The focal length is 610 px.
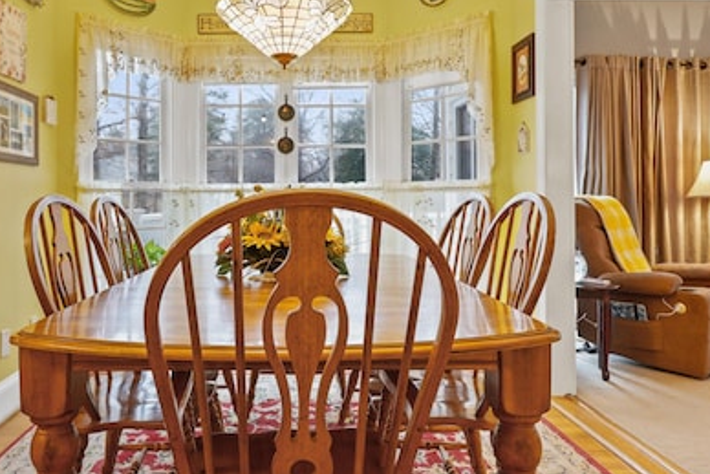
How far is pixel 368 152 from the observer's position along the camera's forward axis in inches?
172

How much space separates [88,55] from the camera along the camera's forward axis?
11.5 feet

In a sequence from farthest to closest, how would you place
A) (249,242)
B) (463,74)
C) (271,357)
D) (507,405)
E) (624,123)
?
(624,123)
(463,74)
(249,242)
(507,405)
(271,357)

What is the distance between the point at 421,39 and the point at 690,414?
2594 millimetres

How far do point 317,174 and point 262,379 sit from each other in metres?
1.58

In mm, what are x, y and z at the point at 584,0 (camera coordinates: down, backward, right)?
(-1868, -4936, 1785)

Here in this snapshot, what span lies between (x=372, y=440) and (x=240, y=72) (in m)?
3.22

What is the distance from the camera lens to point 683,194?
5.18 metres

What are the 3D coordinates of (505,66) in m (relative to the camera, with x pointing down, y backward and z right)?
(-1.02, -3.72, 0.89)

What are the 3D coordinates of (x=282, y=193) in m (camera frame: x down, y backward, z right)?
(-0.07, -0.91, -0.11)

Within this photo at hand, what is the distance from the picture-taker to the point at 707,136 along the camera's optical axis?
205 inches

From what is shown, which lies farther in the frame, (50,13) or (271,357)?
(50,13)

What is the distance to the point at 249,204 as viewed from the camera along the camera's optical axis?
3.05 ft

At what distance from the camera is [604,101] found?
499 centimetres

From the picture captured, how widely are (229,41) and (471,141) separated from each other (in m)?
1.77

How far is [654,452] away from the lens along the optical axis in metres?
2.62

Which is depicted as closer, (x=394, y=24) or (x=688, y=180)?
(x=394, y=24)

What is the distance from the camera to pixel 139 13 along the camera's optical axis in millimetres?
3799

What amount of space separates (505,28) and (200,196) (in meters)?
2.25

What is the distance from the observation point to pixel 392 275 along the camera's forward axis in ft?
6.81

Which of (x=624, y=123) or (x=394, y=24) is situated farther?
(x=624, y=123)

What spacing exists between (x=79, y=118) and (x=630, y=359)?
3.71 meters

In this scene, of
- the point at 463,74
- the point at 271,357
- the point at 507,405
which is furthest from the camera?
the point at 463,74
